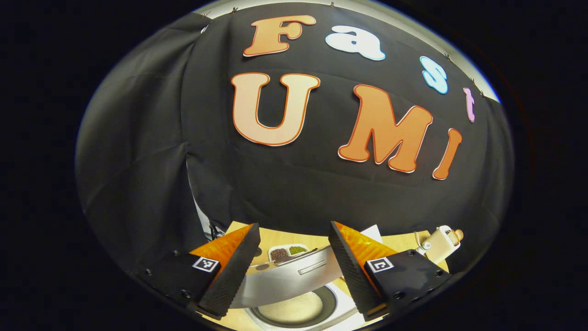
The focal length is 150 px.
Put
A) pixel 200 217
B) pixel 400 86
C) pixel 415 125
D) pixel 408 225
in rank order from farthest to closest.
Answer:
1. pixel 200 217
2. pixel 408 225
3. pixel 415 125
4. pixel 400 86

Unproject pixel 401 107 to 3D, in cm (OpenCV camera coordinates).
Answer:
(38.2, -24.5, 38.0)

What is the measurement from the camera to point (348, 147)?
476 millimetres

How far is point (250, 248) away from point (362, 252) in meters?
0.097

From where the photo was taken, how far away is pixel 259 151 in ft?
1.805

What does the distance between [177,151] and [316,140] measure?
0.615m

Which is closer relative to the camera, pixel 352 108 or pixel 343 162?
pixel 352 108

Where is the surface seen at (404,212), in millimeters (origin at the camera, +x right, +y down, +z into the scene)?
(566, 263, 563)

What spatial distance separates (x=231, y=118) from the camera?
1.674ft

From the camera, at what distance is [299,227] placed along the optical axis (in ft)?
2.275

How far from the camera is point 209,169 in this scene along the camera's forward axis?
25.05 inches

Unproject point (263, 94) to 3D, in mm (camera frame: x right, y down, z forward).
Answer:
(-107, -287, 444)

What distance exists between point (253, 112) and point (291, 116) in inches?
5.64

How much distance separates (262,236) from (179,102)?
2.518 feet

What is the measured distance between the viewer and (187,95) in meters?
0.447

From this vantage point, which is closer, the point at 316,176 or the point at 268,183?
the point at 316,176

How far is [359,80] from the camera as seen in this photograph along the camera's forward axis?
373mm

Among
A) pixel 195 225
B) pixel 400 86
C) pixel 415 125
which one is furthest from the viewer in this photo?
pixel 195 225

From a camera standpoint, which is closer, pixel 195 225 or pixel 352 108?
pixel 352 108

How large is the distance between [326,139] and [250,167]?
0.335 m

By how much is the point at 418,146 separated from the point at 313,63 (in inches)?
20.84

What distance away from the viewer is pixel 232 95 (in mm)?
466

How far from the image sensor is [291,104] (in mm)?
446
